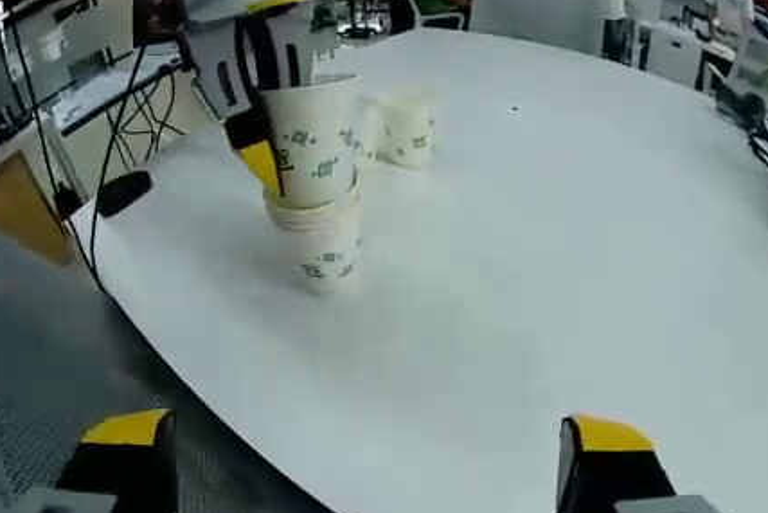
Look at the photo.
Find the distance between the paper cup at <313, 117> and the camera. 0.220 metres.
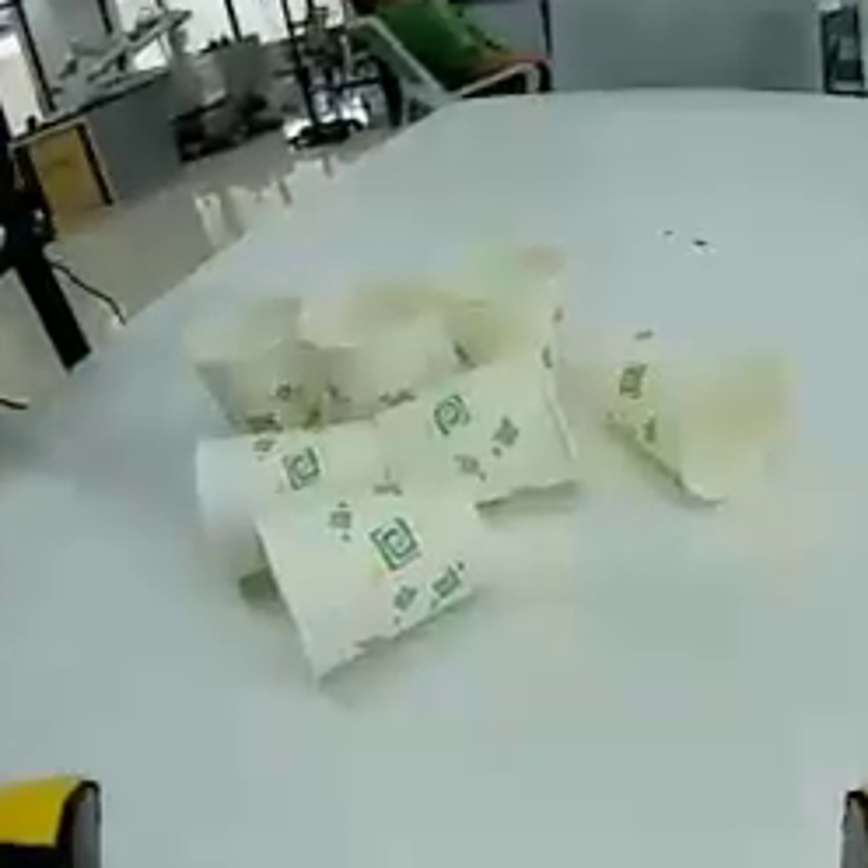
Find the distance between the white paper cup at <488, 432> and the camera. 0.325 metres.
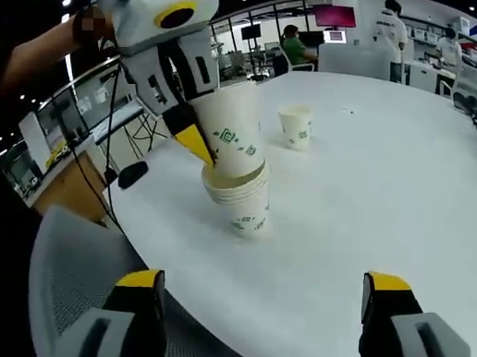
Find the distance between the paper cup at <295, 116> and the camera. 0.343 metres.
